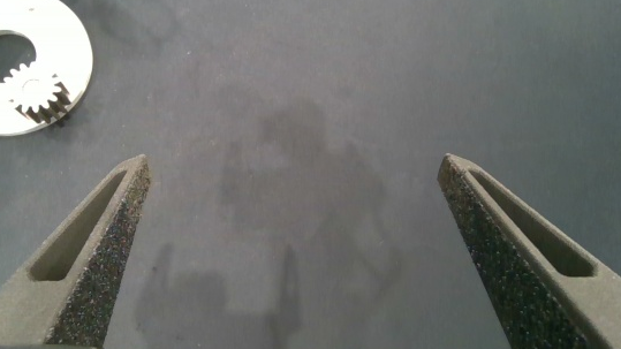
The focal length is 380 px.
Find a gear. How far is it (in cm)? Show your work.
Location: (40, 100)
Edges: (19, 67), (54, 119)
Span in the image = sqrt((54 - 19)**2 + (119 - 67)**2) = 63 px
Real span ~ 5.2 cm
Depth = focal length * real span / span in the image = 380 * 5.2 / 63 = 31.4 cm
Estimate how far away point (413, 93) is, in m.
0.376
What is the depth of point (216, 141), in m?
0.334
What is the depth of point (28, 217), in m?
0.296
